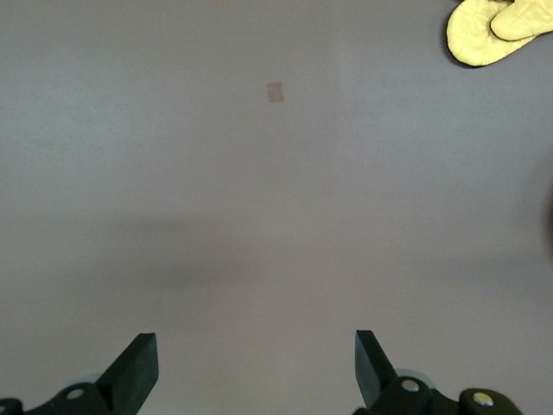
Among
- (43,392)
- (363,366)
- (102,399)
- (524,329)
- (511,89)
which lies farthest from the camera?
(43,392)

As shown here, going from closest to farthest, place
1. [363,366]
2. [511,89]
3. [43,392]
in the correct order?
1. [363,366]
2. [511,89]
3. [43,392]

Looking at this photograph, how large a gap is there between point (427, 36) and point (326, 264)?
386mm

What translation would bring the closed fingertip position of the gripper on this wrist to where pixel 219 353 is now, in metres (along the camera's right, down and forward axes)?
(-0.097, 0.191, 0.432)

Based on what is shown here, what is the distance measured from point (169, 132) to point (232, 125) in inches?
4.00

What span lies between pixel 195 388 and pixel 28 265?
367mm

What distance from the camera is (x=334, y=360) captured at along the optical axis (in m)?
0.591

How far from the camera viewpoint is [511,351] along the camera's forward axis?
22.74 inches

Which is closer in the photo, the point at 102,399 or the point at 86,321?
the point at 102,399

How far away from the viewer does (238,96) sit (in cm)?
52.4

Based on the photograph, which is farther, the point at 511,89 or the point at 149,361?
the point at 511,89

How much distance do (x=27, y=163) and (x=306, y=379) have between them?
607 mm

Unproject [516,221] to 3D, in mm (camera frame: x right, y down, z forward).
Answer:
(387, 17, 541)

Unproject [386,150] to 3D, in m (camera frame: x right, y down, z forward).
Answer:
(0.170, -0.096, 0.530)

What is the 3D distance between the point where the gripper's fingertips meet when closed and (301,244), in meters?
0.397

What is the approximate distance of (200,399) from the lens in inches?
24.12

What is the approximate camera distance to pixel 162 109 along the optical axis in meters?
0.532

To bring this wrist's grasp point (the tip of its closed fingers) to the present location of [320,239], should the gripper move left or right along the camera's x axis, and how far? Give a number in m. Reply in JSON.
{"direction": "right", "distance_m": 0.080}

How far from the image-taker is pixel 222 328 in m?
0.588

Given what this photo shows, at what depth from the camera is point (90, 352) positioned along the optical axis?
1.983 ft

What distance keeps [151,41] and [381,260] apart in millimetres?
508

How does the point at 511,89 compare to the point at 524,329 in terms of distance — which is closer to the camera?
the point at 511,89

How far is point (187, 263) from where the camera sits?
571 mm

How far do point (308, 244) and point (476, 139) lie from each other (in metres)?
0.314

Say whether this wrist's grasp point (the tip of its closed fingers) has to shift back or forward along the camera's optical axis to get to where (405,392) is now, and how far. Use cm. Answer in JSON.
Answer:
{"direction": "back", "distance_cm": 6.4}

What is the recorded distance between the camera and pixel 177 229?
562 millimetres

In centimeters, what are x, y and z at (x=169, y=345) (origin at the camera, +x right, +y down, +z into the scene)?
(-19.6, 24.0, 59.7)
